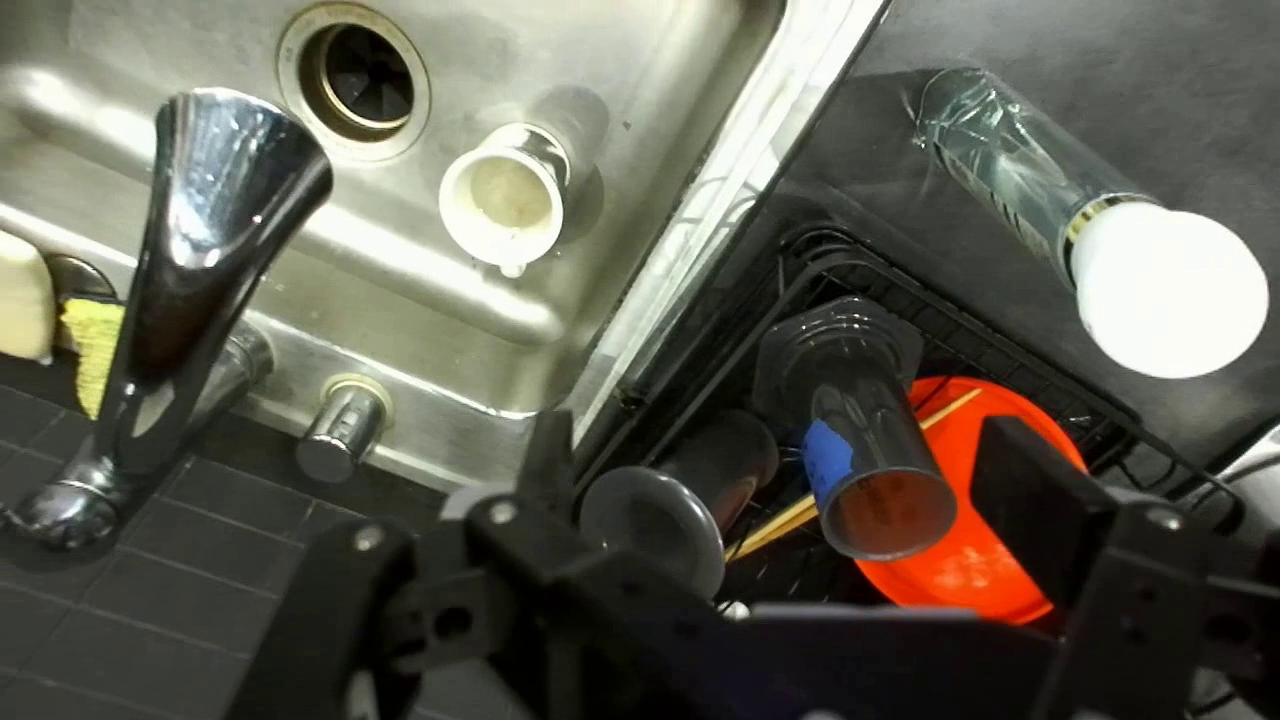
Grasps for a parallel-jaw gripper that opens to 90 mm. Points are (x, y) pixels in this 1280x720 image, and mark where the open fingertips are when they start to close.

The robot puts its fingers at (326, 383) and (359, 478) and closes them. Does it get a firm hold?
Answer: Yes

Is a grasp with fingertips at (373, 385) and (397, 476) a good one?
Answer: No

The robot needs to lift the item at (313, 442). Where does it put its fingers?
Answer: [[301, 411], [383, 455]]

